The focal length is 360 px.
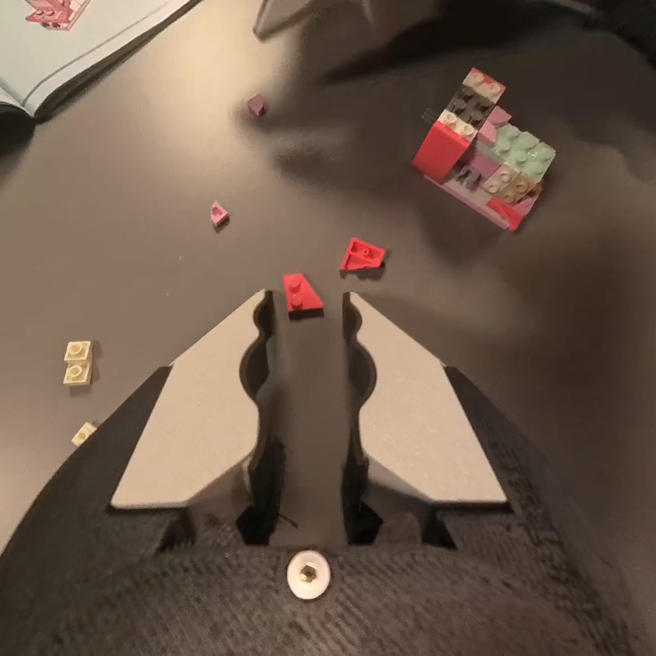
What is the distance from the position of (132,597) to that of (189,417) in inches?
1.42

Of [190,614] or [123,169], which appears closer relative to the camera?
[190,614]

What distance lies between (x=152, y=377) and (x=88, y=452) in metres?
0.02

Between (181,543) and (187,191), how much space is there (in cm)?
14.4

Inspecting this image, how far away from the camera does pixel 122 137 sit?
0.16m

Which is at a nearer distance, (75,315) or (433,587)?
(433,587)

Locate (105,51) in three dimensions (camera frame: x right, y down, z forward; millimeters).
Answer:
(-103, -127, 161)

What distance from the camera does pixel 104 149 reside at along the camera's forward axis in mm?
155

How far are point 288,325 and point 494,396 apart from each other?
0.10 m

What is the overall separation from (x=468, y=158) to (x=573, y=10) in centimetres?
15.1

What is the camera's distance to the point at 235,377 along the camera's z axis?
8.9 cm

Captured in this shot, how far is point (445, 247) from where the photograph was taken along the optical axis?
0.17m

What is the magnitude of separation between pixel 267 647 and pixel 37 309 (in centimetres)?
15.2

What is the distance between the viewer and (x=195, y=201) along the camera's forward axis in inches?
6.20

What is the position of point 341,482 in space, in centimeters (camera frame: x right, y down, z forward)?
(0.5, 6.3, 14.3)

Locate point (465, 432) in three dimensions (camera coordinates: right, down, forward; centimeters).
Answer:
(3.0, 2.3, 7.8)

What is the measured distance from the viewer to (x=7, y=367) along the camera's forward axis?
0.431ft

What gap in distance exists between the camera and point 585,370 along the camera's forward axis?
172 mm

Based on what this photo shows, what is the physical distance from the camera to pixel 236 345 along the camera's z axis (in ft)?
0.33

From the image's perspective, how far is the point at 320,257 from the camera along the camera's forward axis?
162 mm

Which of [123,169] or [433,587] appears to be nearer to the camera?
[433,587]
